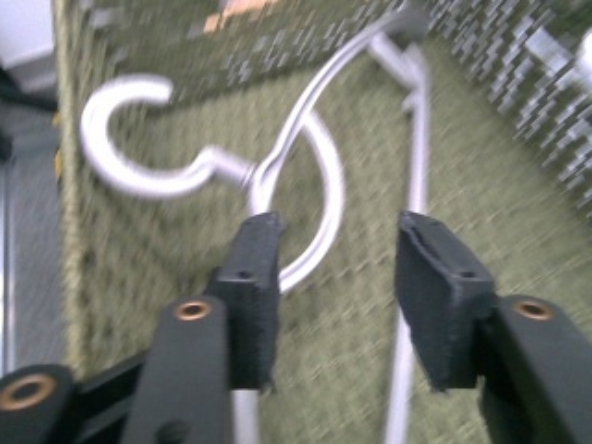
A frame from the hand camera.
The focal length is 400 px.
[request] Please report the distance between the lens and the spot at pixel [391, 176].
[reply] 27.8 cm
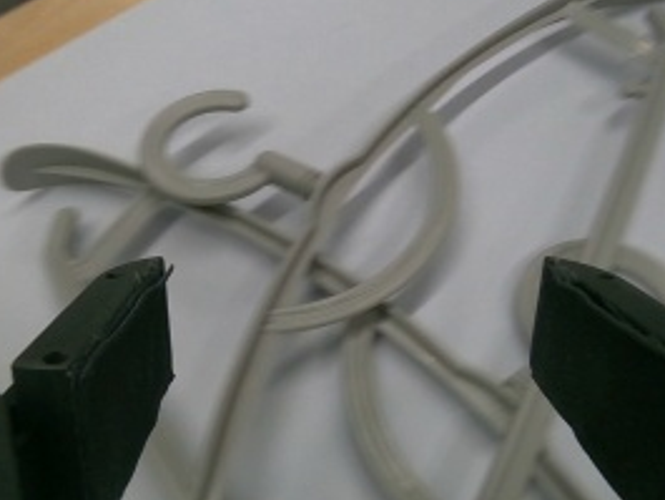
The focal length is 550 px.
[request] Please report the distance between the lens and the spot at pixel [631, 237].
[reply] 22.1 cm
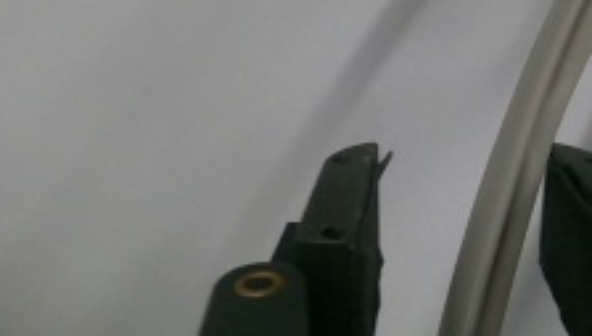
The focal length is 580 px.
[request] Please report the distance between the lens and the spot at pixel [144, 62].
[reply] 22.6 cm
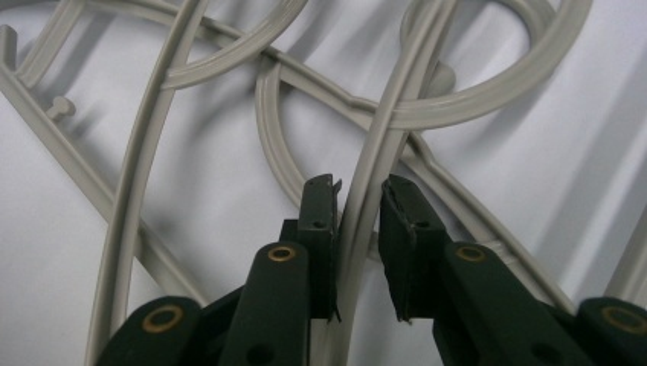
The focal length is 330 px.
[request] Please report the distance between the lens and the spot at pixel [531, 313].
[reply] 5.3 cm
